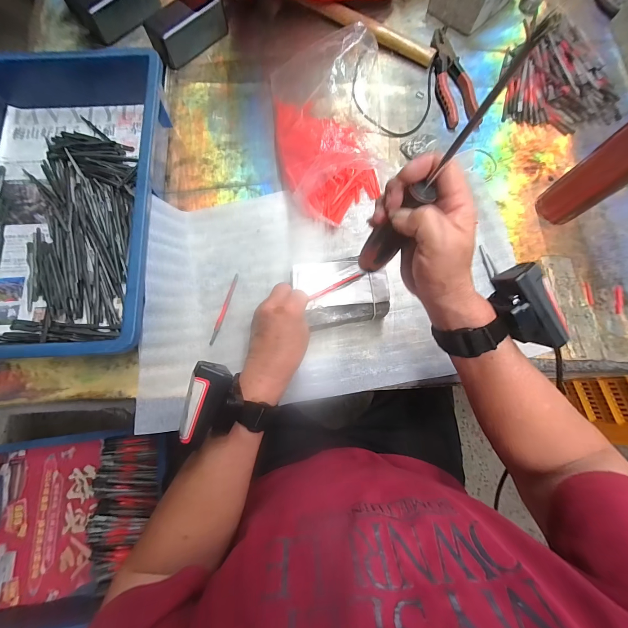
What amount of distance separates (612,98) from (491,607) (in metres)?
0.746

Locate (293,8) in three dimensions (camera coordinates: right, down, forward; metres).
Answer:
(-0.038, -0.554, 0.525)

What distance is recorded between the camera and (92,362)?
1.254 ft

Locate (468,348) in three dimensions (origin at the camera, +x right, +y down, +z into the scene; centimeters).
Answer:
(13.1, 2.9, 24.7)

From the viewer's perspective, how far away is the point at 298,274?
358 millimetres

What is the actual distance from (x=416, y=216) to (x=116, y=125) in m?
0.521

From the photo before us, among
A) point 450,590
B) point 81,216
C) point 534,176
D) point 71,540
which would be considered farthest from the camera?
point 71,540

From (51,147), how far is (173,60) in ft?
0.783

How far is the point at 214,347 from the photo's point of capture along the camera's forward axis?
390 mm

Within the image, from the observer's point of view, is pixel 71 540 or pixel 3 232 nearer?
pixel 3 232

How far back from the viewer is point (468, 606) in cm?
16.3

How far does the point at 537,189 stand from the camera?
0.455 metres

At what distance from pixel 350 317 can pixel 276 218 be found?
190 mm

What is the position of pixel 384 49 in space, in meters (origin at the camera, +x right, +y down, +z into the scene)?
(0.123, -0.464, 0.508)

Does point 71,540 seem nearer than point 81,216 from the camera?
No

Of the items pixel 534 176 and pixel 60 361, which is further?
pixel 534 176

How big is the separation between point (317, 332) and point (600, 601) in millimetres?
312

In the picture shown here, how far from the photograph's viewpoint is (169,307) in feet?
1.234

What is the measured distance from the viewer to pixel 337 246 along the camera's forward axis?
0.423 metres

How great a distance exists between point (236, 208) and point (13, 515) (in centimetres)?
69.1

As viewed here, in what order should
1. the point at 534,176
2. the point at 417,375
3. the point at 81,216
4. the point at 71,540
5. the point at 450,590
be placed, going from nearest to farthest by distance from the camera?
1. the point at 450,590
2. the point at 417,375
3. the point at 81,216
4. the point at 534,176
5. the point at 71,540

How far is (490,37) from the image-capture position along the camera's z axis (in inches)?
21.32

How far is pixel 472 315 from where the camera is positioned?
0.235m
